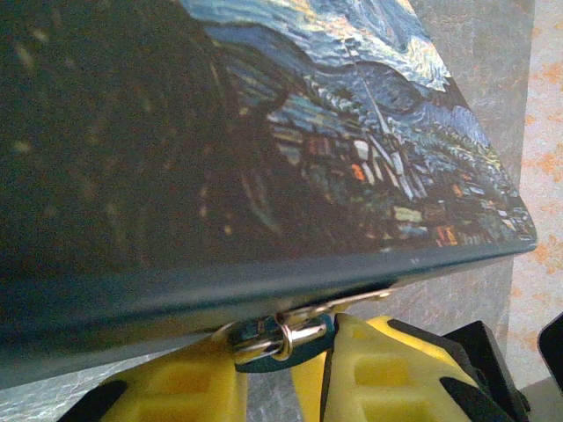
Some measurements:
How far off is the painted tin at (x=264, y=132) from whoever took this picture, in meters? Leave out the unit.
0.057
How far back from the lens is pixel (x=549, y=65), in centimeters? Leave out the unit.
54.5
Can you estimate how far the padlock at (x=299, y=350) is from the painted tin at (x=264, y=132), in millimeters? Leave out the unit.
49
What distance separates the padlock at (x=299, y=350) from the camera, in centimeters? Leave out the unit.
7.6
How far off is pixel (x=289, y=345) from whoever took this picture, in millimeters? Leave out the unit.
69
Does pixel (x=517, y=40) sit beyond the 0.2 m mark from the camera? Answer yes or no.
Yes
